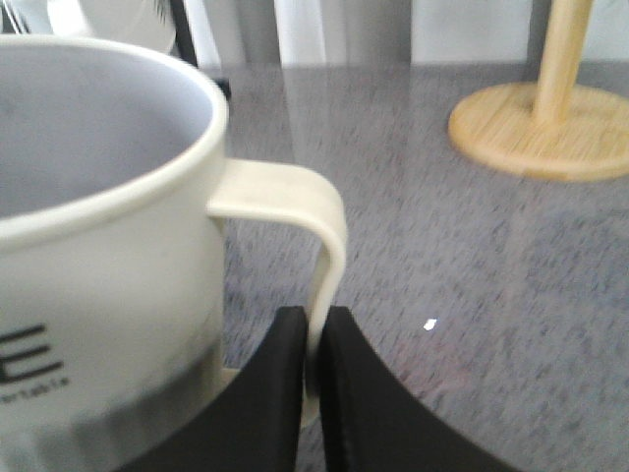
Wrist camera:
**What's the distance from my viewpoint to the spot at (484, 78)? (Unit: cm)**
43.4

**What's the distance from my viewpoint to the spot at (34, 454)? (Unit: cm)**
9.5

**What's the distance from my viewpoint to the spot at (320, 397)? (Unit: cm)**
10.0

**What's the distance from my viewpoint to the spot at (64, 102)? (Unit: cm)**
12.6

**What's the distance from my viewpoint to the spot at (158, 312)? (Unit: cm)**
9.1

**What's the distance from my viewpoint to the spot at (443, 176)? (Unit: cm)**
31.2

